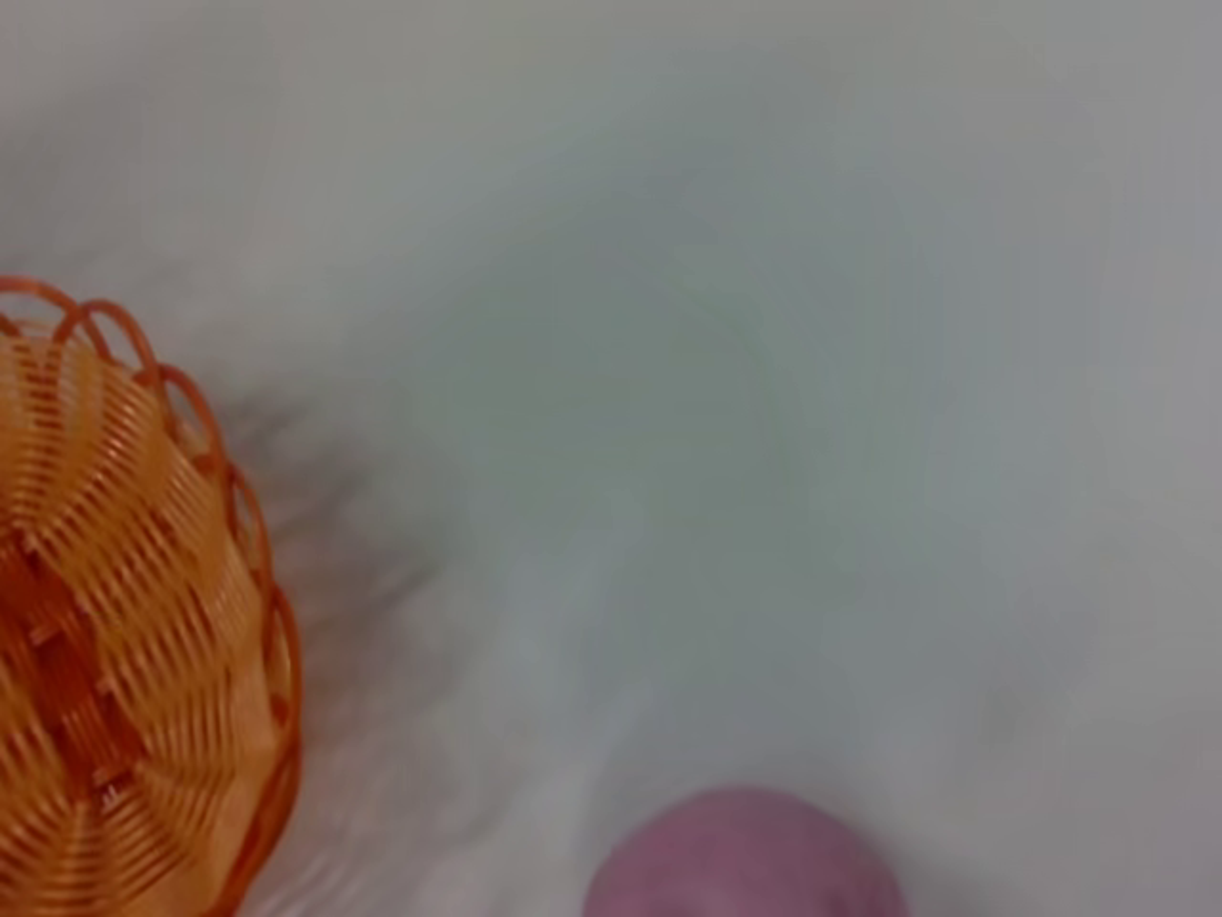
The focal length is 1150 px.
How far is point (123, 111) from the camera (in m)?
0.360
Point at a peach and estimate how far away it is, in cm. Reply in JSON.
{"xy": [743, 860], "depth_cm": 23.3}
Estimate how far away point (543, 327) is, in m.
0.314
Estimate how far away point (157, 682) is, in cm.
27.2
